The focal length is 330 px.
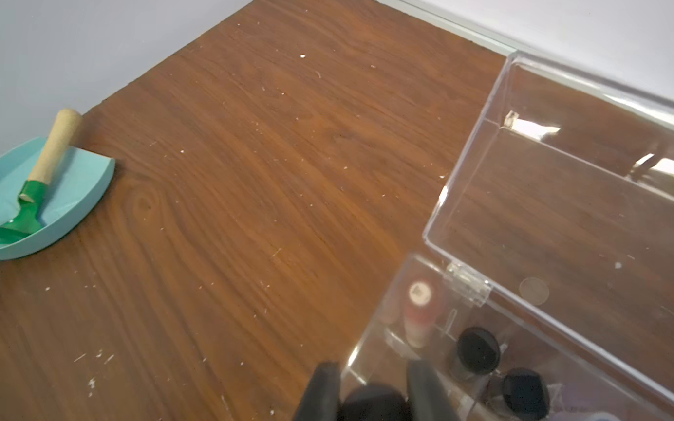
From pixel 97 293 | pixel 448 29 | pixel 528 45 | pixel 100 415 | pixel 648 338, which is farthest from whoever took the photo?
pixel 448 29

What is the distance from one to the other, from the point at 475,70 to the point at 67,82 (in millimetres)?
512

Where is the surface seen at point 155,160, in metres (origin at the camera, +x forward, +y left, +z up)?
(0.381, 0.203, 0.053)

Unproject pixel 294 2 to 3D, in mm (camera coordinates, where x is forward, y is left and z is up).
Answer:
(510, 65, 311)

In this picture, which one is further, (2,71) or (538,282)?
(2,71)

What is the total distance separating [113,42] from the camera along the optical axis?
441 millimetres

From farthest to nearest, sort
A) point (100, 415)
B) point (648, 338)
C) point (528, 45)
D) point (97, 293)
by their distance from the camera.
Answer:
1. point (528, 45)
2. point (97, 293)
3. point (100, 415)
4. point (648, 338)

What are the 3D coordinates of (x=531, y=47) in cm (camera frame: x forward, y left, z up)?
(36.4, -23.2, 18.1)

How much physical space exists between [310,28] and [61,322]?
1.394 ft

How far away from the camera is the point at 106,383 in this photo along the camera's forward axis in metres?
0.269

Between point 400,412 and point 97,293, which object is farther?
point 97,293

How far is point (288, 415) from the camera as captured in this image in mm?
237

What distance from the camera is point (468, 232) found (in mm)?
279

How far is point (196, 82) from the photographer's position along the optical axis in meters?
0.445

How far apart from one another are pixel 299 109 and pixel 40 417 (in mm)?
334

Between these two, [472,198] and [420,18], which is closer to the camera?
[472,198]

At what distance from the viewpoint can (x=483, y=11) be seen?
381mm

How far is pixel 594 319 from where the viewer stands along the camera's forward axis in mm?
230

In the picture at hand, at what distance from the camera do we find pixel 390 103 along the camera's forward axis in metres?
0.369

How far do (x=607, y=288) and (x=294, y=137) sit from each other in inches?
12.26

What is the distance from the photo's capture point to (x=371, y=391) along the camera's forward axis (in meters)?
0.082

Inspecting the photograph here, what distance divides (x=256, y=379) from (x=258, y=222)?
12.6 cm

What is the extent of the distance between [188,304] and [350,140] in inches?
8.32
